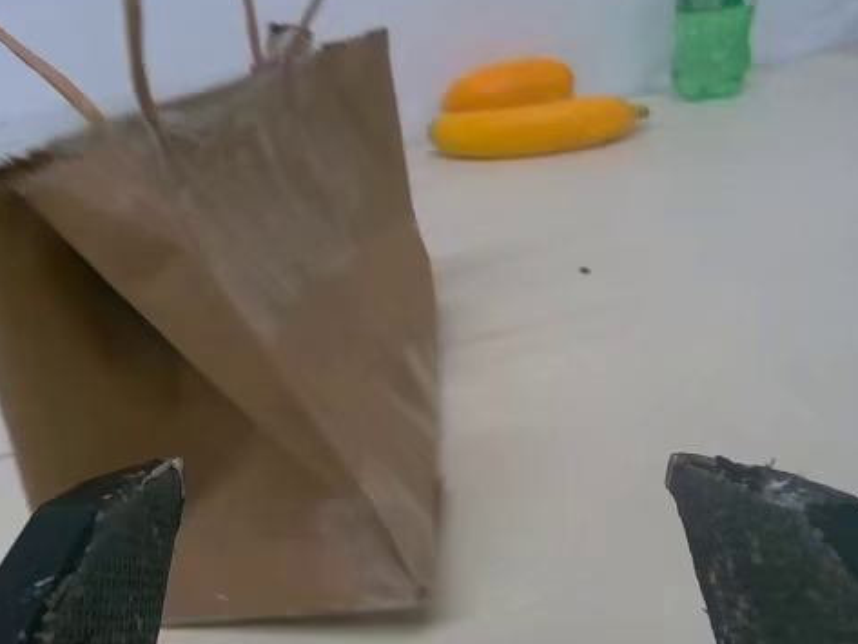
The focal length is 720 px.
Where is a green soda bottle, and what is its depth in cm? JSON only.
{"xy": [713, 4], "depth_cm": 56.2}
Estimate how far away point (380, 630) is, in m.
0.186
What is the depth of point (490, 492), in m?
0.224
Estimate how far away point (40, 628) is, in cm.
6.1
